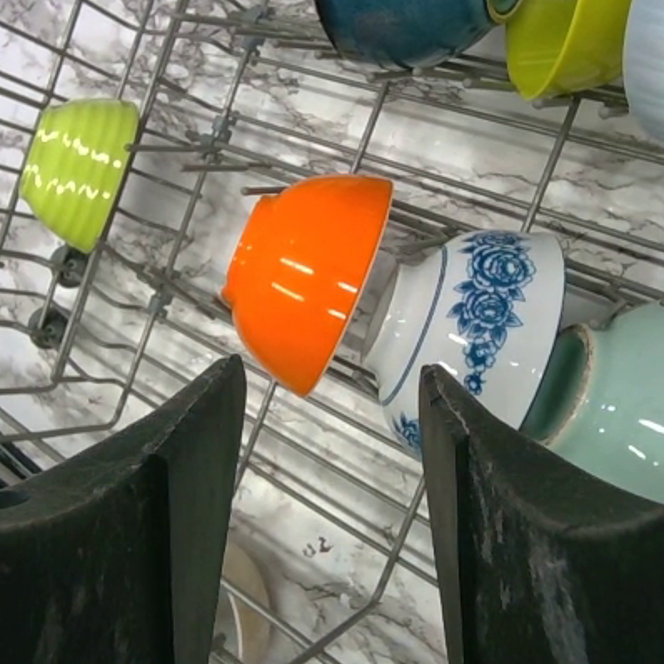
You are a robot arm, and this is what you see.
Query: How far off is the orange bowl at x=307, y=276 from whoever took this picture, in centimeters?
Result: Looks like 28 cm.
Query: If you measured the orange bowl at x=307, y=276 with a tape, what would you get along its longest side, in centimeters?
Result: About 10 cm, I think.
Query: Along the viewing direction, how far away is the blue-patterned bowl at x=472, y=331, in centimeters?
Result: Close to 24 cm.
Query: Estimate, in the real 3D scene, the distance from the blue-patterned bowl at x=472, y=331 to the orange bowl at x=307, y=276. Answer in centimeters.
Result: I get 8 cm.
